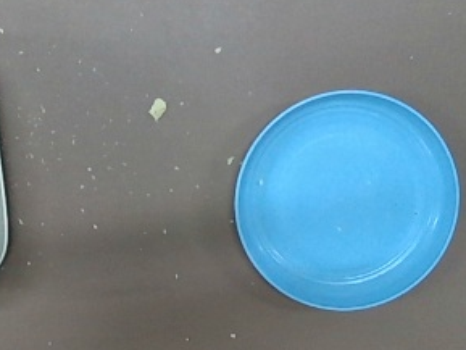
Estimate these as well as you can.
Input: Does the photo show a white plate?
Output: No.
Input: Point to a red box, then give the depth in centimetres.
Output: I can't find the red box in this picture.
Input: Where in the image do you see a blue plate, and how far from the camera (in centimetres)?
Output: <350, 200>, 56.8 cm
